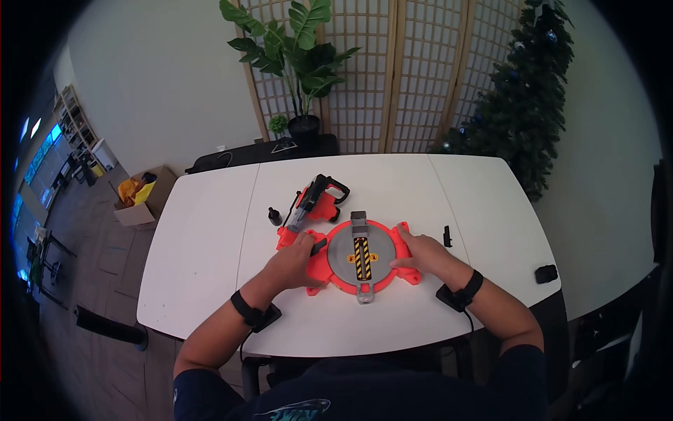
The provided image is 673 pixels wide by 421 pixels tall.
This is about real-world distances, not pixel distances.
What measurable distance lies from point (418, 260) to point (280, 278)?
259mm

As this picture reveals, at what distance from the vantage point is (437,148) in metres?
1.223

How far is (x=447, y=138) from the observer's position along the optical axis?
1.197 m

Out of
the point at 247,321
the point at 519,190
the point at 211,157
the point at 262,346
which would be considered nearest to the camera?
the point at 247,321

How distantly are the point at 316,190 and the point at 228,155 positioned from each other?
105.0 centimetres

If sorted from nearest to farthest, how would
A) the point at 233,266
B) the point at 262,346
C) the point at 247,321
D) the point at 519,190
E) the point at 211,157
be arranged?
the point at 247,321, the point at 262,346, the point at 233,266, the point at 519,190, the point at 211,157

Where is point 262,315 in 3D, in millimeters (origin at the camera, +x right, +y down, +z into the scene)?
(-143, 183, 340)

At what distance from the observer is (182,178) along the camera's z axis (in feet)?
2.256

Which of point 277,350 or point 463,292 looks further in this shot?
point 277,350

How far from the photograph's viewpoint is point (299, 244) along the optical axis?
1.367 feet

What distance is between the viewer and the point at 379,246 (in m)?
0.478

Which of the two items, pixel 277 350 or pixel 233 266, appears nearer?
pixel 277 350

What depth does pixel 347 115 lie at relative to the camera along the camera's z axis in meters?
1.225

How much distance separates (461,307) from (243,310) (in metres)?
0.406

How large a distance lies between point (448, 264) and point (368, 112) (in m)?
1.116

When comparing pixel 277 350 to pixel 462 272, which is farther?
pixel 277 350

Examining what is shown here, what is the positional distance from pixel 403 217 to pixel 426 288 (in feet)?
0.676

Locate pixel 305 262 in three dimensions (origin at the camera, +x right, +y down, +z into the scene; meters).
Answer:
(-0.067, 0.091, 0.393)

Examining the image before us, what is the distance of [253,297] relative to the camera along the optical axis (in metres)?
0.321

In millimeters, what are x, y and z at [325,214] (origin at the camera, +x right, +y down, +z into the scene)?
(-38, 1, 525)

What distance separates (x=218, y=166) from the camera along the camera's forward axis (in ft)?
3.749

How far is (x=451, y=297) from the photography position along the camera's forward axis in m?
0.357

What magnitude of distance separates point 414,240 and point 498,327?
9.81 inches
